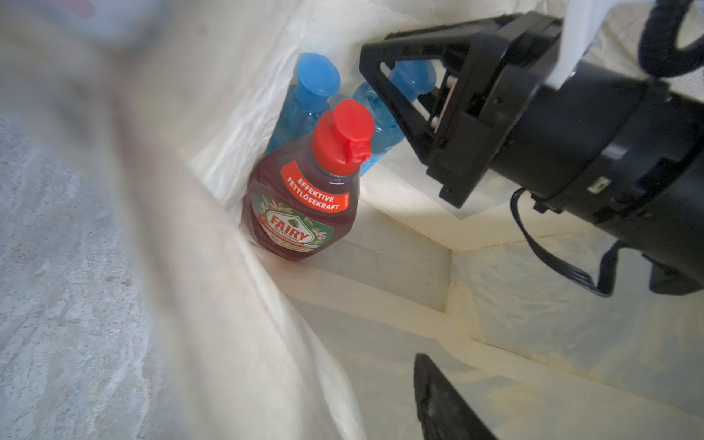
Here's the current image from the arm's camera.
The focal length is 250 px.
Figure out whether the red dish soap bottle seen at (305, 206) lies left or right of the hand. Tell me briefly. Confirmed: left.
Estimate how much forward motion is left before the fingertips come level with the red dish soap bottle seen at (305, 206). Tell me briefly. The red dish soap bottle seen at (305, 206): 82 millimetres.
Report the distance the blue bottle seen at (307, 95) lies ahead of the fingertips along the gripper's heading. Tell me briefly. Something like 122 millimetres.
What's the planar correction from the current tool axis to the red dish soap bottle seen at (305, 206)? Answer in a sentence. The alignment correction needed for the red dish soap bottle seen at (305, 206) in the tool frame is 26 millimetres left and 27 millimetres up.
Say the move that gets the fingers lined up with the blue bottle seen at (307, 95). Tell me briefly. 27 millimetres left and 86 millimetres up, roughly.
